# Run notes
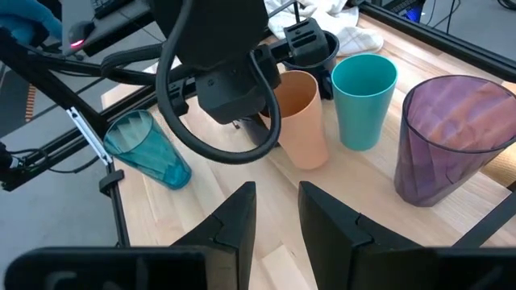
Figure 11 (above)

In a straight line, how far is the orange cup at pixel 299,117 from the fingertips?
around 19.1 cm
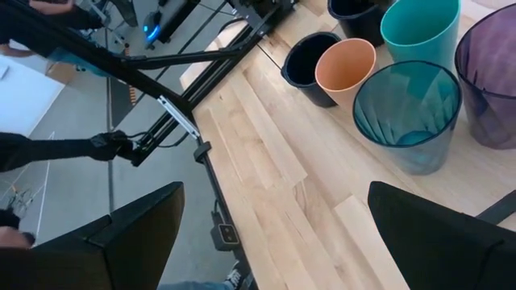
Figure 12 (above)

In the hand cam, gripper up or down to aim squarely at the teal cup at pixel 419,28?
up
